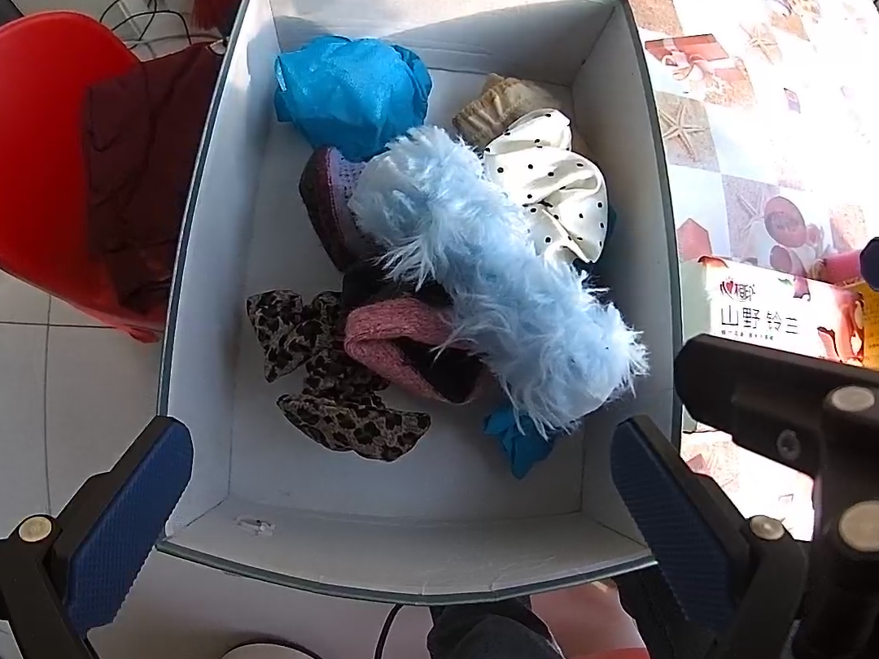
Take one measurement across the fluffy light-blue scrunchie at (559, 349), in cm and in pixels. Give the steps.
True size ~ 12.6 cm
Edge pixels: (378, 156), (604, 401)
Apparent size = sqrt((604 - 378)**2 + (401 - 156)**2) = 333 px
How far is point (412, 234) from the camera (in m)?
0.19
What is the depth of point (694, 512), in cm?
6.8
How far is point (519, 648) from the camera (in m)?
0.32
